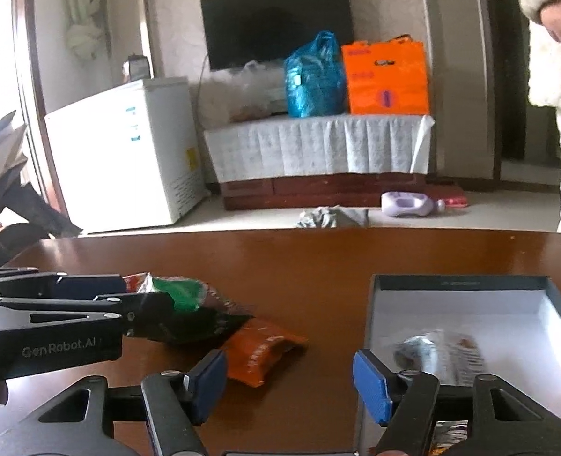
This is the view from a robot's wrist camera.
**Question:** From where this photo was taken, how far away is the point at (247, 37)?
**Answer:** 1.93m

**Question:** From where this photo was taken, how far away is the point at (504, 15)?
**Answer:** 2.39m

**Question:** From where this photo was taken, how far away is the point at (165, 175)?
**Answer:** 1.87m

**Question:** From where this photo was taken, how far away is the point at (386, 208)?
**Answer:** 1.69m

